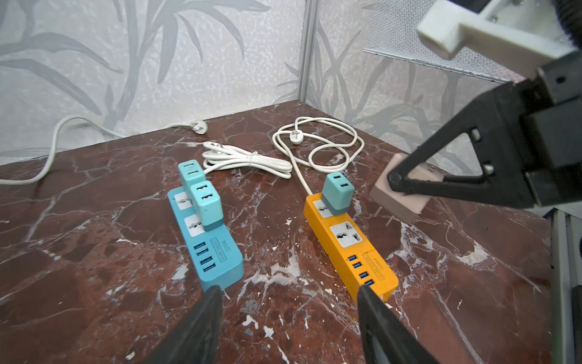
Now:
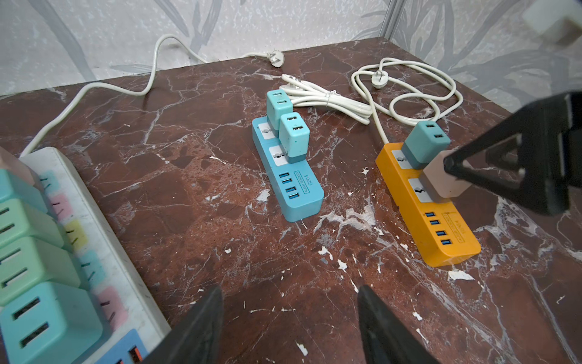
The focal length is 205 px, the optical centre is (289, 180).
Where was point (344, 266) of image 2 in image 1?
[270, 332]
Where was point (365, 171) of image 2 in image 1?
[288, 222]
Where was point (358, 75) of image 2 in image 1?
[278, 135]
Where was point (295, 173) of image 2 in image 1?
[211, 241]
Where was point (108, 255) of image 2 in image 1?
out of view
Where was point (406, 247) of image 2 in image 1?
[330, 291]
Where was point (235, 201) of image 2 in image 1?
[144, 288]
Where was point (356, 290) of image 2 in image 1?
[284, 357]
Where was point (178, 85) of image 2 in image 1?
[85, 165]
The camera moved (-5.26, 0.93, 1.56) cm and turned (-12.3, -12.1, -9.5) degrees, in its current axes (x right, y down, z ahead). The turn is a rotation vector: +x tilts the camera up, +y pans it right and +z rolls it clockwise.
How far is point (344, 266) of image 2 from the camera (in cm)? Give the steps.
In image 1: (270, 332)
Lens distortion: small, but non-square pixels can throw off triangulation
Estimated depth ≈ 22.7 cm
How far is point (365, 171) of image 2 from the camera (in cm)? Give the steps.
In image 1: (288, 222)
Lens distortion: small
With the camera's turn undone = (288, 222) rotated by (12.3, 12.1, 9.5) degrees = (328, 181)
Shift in x = 328 - 365 = -37 px
Pixels from centre = 328 - 289 = 39 px
Depth = (focal length * move right - pixels from centre * move ahead) / shift = (205 * (-5.26) - 39 * 1.56) / (-37) = (-1078.3 - 60.84) / (-37) = -1139.14 / (-37) = 30.8 cm
